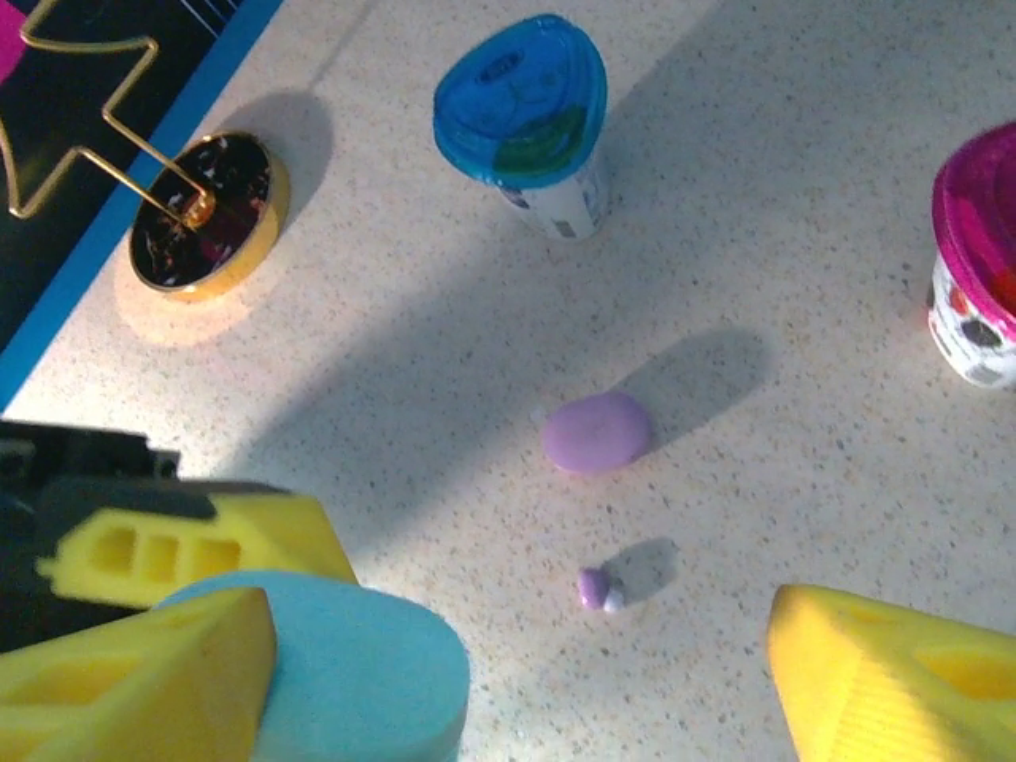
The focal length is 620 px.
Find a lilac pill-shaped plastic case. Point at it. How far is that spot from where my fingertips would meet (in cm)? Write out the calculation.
Where the fingertips would meet: at (519, 618), depth ≈ 9.3 cm
Lilac pill-shaped plastic case: at (596, 431), depth ≈ 33.6 cm
Forward = object depth - fingertip depth = 33.6 - 9.3 = 24.3 cm
Right of the fingertips ≈ 4.5 cm
Down from the fingertips ≈ -1.1 cm
Distance = √(forward² + right² + down²) = √(24.3² + 4.5² + (-1.1)²) = 24.7 cm
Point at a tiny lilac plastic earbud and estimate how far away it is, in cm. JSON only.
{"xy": [594, 591], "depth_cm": 32.3}
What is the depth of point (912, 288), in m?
0.328
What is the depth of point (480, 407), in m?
0.395
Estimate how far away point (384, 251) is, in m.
0.462
